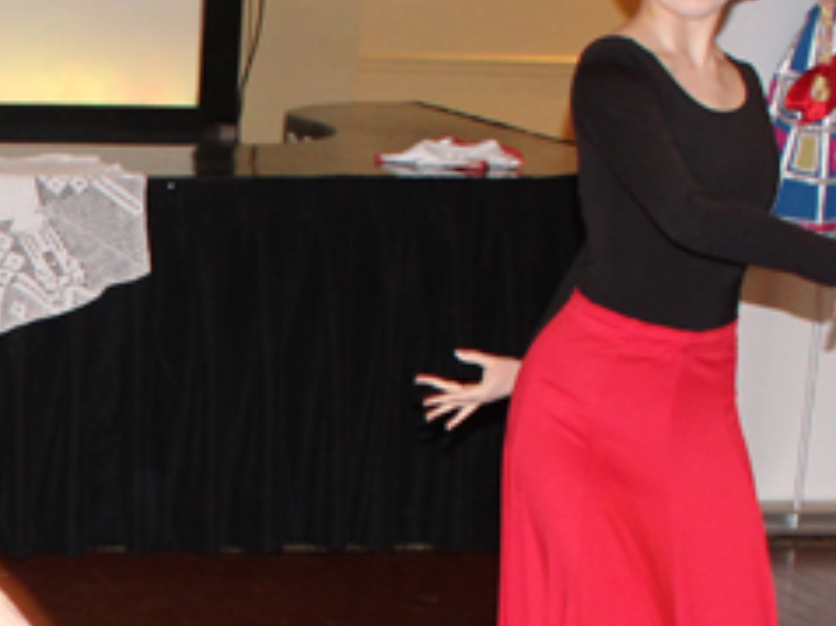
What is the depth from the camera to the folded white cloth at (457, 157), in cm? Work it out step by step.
Edges: (376, 158), (522, 160)
Real size parallel to the image plane ~ 37.7 cm
Size in the image = sqrt((522 - 376)**2 + (160 - 158)**2) = 146 px
Focal length ~ 2180 px
Distance from the camera = focal length * real size / size in the image = 2180 * 37.7 / 146 = 562.9 cm
